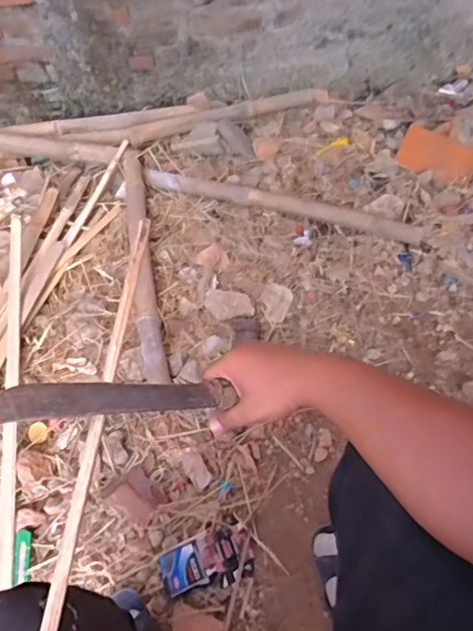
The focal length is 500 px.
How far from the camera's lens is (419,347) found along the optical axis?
1047 mm

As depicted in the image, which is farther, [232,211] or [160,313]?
[232,211]

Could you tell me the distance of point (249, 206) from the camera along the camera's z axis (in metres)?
1.22

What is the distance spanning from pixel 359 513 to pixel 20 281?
0.82 metres

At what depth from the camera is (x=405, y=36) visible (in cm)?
151.1

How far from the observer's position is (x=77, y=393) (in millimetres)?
457

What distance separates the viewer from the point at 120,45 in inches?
52.62

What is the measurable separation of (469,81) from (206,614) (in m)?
1.66

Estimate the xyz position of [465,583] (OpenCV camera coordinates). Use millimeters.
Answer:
(186, 218, 417)

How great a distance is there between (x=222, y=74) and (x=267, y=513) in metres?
1.22

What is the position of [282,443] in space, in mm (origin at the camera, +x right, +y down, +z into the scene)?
(83, 231, 918)

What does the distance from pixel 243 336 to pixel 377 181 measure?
1.799 ft

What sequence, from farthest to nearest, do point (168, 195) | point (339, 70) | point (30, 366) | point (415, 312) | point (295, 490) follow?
point (339, 70), point (168, 195), point (415, 312), point (30, 366), point (295, 490)

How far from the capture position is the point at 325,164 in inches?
53.50

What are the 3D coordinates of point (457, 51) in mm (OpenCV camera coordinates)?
(689, -827, 1564)

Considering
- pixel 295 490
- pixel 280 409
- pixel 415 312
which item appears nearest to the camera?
pixel 280 409

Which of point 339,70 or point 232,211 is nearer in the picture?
point 232,211

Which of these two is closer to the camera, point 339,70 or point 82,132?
point 82,132

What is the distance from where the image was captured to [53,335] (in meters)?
1.03

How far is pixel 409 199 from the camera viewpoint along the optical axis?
3.988ft

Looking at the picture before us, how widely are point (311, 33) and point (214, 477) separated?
1277mm

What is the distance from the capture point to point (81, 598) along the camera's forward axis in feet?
1.47

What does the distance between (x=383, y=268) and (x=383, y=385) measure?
75.6 cm
